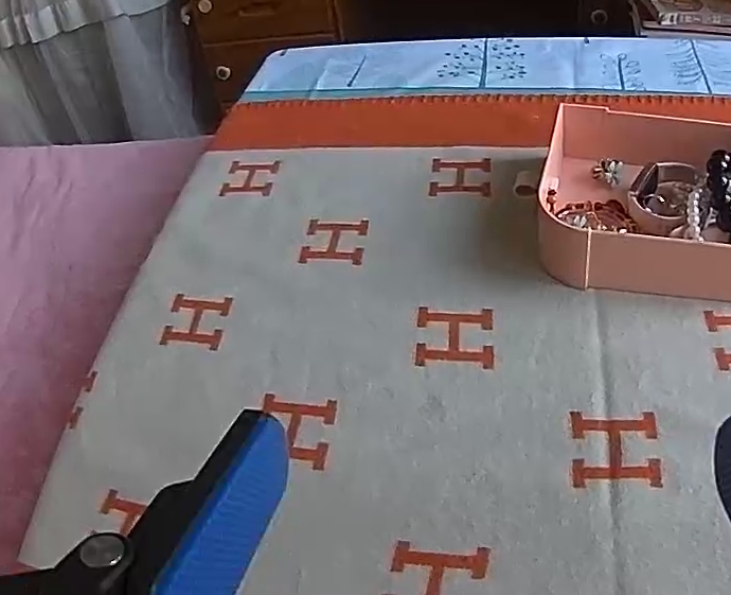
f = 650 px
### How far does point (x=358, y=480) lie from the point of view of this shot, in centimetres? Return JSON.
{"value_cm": 33.8}

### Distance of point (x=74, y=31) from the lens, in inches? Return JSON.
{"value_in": 52.5}

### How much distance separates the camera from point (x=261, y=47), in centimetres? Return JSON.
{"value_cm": 137.6}

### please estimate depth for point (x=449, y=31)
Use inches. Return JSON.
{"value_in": 54.9}

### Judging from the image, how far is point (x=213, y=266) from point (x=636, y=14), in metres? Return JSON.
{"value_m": 0.836}

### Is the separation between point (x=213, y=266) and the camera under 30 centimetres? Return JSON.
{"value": false}

